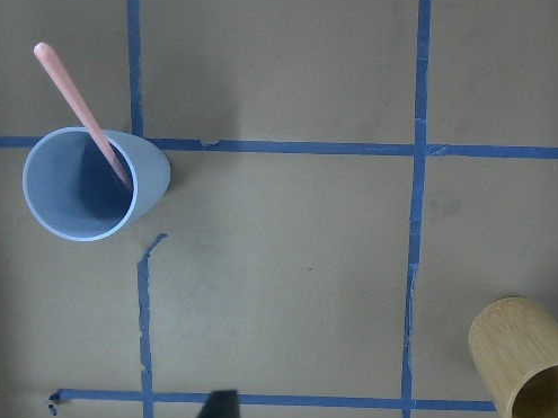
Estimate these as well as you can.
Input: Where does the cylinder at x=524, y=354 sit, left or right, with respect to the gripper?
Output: right
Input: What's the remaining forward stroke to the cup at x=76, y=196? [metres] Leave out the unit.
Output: 0.25
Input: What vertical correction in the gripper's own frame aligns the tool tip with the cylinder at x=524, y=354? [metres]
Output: down by 0.07
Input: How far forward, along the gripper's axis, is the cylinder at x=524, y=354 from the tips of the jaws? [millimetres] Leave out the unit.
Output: 208
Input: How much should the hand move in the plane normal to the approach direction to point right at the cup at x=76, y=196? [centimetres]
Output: left by 23, then up by 4
